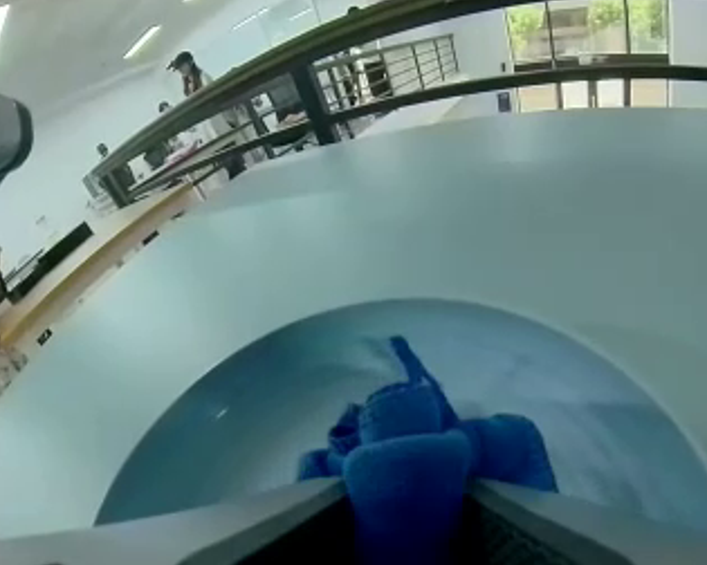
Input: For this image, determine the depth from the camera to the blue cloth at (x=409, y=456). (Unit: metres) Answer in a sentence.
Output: The camera is separated from the blue cloth at (x=409, y=456) by 0.08 m.
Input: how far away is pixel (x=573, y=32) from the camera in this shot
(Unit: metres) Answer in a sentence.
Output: Pixel (x=573, y=32) is at a depth of 4.95 m.
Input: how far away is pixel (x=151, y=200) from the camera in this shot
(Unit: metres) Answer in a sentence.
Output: Along the camera's viewing axis, pixel (x=151, y=200) is 1.26 m out.
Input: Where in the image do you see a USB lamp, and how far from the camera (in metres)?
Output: I can't see the USB lamp here.
